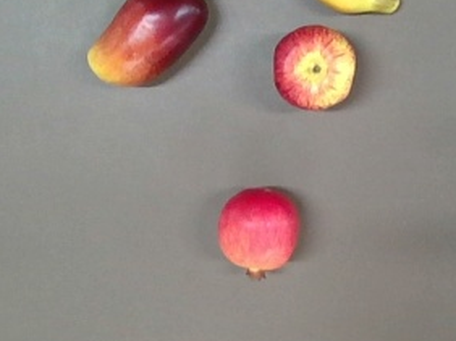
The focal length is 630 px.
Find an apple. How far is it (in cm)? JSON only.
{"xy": [316, 57], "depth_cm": 52.8}
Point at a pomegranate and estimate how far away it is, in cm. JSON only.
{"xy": [257, 230], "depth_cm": 56.7}
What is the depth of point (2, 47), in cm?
61.7
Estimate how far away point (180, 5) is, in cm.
54.5
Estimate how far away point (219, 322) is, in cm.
66.3
